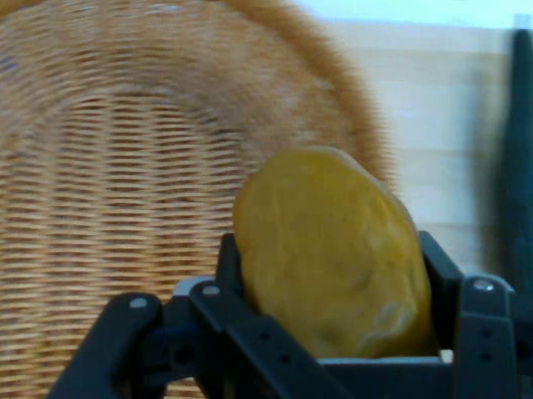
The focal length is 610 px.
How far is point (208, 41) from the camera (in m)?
0.36
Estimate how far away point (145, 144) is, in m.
0.36
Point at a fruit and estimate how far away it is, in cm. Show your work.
Location: (331, 258)
Edge pixels: (241, 267), (419, 245)
Size in the image = √((419 - 241)² + (267 - 245)²) = 179 px
True size ≈ 4.4 cm
Depth = focal length · true size / size in the image = 610 · 4.4 / 179 = 15.0 cm
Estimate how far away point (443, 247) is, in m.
0.35
